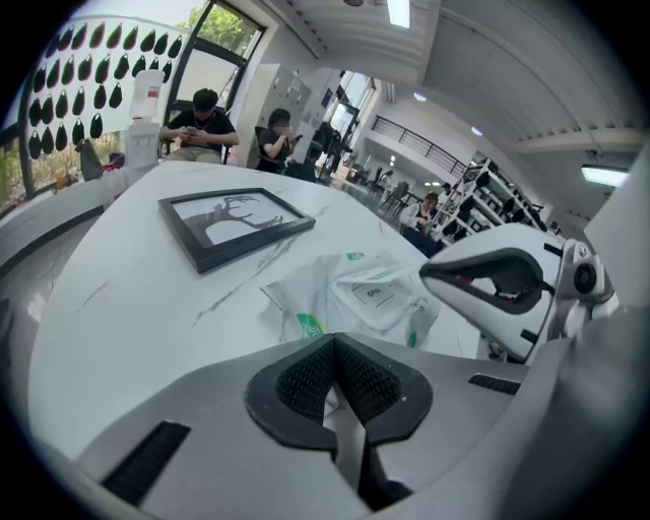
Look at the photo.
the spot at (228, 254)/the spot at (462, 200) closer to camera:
the spot at (228, 254)
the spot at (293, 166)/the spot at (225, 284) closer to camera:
the spot at (225, 284)
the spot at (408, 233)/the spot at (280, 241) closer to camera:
the spot at (280, 241)
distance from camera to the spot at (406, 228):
1.92 m
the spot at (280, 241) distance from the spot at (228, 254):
0.08 m
